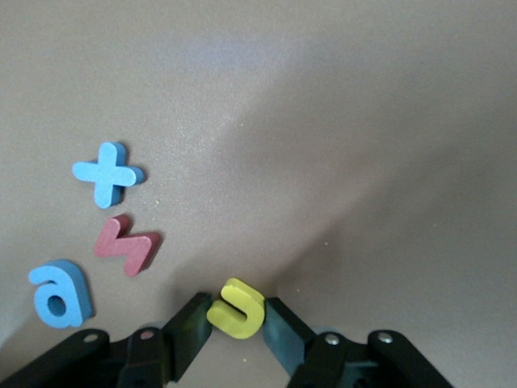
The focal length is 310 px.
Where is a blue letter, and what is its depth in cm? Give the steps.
Location: (58, 293)
Edge pixels: (53, 261), (68, 326)
Size in pixels = sqrt((68 - 53)^2 + (326 - 261)^2) = 67 px
Real size ≈ 3.4 cm
Distance = focal length * real size / size in pixels = 310 * 3.4 / 67 = 15.7 cm
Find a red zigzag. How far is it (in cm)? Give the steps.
Location: (123, 244)
Edge pixels: (102, 231), (151, 259)
Size in pixels = sqrt((151 - 102)^2 + (259 - 231)^2) = 56 px
Real size ≈ 2.6 cm
Distance = focal length * real size / size in pixels = 310 * 2.6 / 56 = 14.4 cm
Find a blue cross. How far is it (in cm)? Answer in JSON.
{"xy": [107, 173], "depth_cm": 14.0}
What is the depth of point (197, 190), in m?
0.146
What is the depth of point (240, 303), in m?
0.143
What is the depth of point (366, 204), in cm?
13.8
